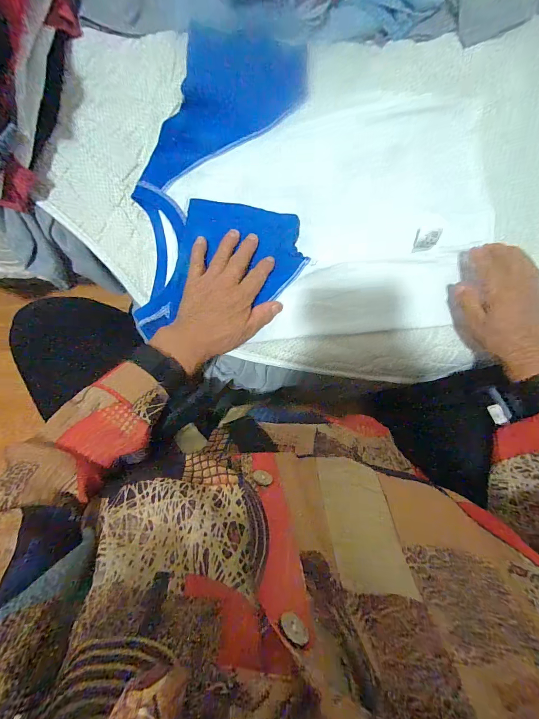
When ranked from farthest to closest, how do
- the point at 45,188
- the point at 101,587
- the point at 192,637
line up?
the point at 45,188
the point at 101,587
the point at 192,637

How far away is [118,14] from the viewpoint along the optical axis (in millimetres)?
406

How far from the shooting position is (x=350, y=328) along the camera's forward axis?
397mm

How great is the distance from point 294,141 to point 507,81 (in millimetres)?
325

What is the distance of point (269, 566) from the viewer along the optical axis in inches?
6.90

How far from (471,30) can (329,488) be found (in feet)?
2.036

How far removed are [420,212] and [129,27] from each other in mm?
446

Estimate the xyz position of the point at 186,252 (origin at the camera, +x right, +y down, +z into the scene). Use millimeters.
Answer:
(-101, -130, 384)

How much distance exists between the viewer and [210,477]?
0.777 feet

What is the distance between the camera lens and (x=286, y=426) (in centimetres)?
32.2

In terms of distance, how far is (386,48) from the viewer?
1.393 ft

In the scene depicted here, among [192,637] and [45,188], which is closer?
[192,637]

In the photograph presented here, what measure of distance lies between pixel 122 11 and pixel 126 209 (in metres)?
0.250

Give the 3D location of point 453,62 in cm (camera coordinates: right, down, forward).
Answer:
(25.0, -40.3, 42.9)

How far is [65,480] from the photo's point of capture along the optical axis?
0.773 feet

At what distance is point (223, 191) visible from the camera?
1.297 ft

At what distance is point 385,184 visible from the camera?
41.1 cm

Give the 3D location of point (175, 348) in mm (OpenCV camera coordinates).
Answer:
(-95, -11, 320)

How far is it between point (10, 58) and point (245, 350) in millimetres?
380

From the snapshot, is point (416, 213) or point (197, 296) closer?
point (197, 296)

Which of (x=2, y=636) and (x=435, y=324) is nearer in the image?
(x=2, y=636)

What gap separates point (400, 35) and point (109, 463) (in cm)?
62.8

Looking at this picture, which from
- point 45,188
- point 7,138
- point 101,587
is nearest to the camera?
point 101,587
